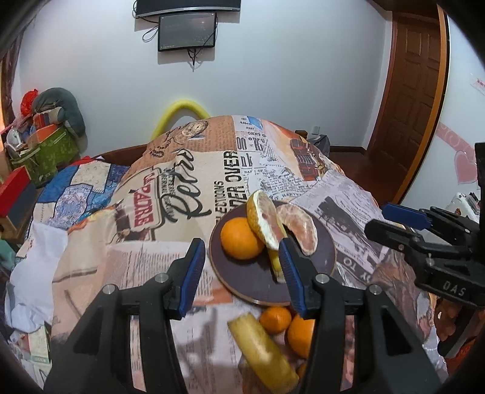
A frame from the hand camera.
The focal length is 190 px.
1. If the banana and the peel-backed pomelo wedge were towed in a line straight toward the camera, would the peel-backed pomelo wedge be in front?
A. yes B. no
B.
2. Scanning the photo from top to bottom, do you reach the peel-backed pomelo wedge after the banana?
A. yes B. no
B.
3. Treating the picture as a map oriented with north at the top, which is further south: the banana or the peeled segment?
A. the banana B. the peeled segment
A.
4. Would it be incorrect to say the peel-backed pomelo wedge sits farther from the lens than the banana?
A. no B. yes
A.
